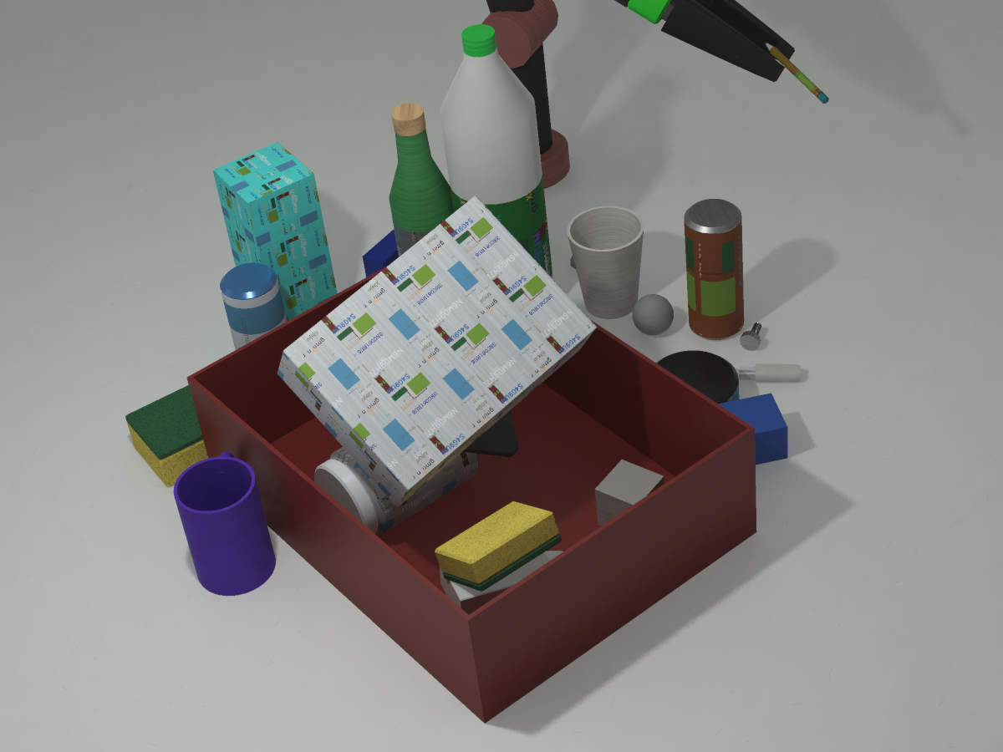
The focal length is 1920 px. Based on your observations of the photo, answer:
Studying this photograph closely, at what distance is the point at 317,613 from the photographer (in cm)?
161.9

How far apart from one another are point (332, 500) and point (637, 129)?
74.9cm

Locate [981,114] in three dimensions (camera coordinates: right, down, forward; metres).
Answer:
(0.522, -0.285, 2.086)

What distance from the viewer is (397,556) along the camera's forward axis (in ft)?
4.896

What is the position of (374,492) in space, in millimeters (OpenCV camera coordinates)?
(-107, 99, 1626)

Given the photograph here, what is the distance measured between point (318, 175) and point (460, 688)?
2.576 feet

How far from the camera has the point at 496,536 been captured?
1536 mm

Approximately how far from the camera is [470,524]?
66.06 inches

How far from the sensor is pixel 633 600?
5.139ft

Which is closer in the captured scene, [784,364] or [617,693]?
[617,693]

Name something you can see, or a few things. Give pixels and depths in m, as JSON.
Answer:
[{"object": "pen", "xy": [797, 73], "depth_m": 1.848}, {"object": "mug", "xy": [228, 532], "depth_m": 1.597}]

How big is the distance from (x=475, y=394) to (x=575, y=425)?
221mm

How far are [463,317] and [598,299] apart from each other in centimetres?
31.2

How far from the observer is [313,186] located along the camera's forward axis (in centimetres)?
179.0

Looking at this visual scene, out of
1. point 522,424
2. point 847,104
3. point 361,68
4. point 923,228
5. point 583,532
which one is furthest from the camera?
point 361,68

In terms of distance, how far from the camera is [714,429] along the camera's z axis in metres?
1.606

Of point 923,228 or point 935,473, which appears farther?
point 923,228

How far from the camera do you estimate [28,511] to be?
1751 millimetres
